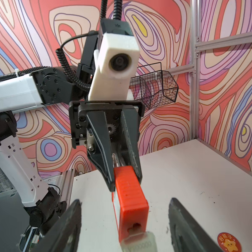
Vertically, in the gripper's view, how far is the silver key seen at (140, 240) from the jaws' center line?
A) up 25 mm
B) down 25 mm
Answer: B)
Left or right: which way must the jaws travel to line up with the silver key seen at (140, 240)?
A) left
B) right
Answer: B)
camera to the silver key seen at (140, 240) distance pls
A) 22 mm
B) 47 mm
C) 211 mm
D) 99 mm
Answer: D)
